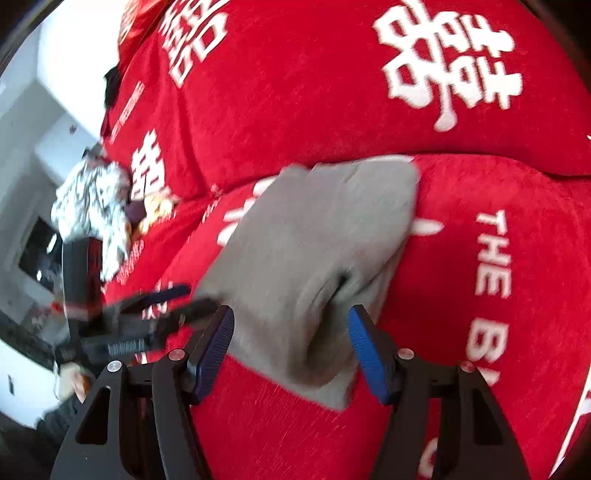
Depth of pixel (348, 388) from the viewer? Tell me briefly. -> It's about 0.140 metres away.
depth check: pixel (392, 221) vs pixel (195, 375), which is farther
Tell me briefly. -> My answer is pixel (392, 221).
Give the depth of pixel (265, 85) relative to the camera. Tell me briefly. -> Pixel (265, 85) sits about 0.284 metres away.
What's the distance to pixel (337, 134) from the camera position? Tell me briefly. -> It's 0.305 metres away.
Estimate the camera's range to pixel (422, 299). Tell me briefly. -> Roughly 0.158 metres.
Give me the range from the camera to pixel (261, 272). Tell me briefly. -> Roughly 0.227 metres.
